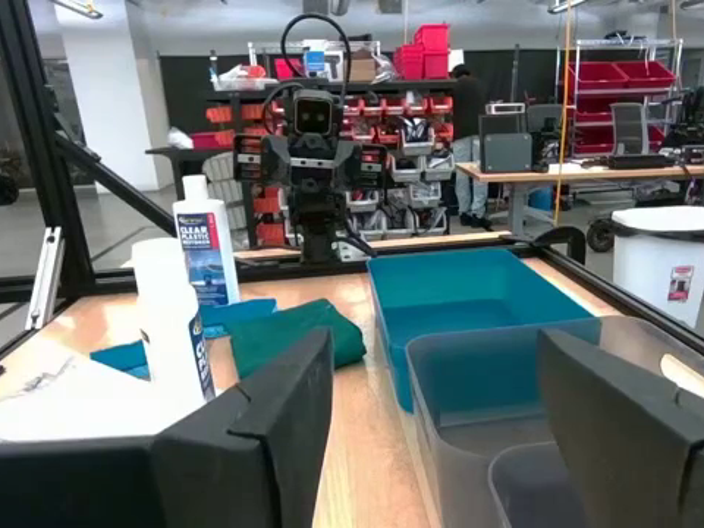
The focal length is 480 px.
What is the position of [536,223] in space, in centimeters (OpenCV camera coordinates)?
(144.6, -31.6, 360.5)

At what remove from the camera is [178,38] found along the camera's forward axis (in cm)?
485.3

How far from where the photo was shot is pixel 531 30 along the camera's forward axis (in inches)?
187.91

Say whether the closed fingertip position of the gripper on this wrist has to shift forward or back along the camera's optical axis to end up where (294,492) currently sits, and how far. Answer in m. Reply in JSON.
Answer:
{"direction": "back", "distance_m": 0.032}

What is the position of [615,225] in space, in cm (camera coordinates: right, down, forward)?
(119.6, -17.7, 204.7)

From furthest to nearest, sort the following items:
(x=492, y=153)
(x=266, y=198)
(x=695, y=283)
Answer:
(x=266, y=198)
(x=492, y=153)
(x=695, y=283)

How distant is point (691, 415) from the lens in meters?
0.062

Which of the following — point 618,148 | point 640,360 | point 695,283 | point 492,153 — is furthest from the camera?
point 618,148

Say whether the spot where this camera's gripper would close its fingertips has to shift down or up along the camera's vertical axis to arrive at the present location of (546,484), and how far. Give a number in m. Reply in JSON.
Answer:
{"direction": "down", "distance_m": 0.089}

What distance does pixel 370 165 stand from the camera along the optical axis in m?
0.607

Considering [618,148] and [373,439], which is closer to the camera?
[373,439]

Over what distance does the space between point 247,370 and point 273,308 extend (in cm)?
18.3

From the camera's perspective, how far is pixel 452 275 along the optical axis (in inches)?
24.26

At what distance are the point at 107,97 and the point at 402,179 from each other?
13.154ft

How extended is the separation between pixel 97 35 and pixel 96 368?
546.5 cm

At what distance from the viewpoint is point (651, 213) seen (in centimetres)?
202.7

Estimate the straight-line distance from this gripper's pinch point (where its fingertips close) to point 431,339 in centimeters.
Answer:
25.0

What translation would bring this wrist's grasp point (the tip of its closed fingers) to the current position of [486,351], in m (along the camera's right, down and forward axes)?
(0.084, 0.049, 0.254)

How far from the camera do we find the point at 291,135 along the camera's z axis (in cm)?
59.0

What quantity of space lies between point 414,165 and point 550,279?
67.71 inches

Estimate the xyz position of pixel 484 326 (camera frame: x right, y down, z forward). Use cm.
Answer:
(15.8, 7.4, 55.1)

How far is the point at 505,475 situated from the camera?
217 mm

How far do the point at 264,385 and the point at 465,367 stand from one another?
12.29 inches

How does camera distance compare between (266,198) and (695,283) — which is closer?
(695,283)

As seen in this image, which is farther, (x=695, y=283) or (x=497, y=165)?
(x=497, y=165)

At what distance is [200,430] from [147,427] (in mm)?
369

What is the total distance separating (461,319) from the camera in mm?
578
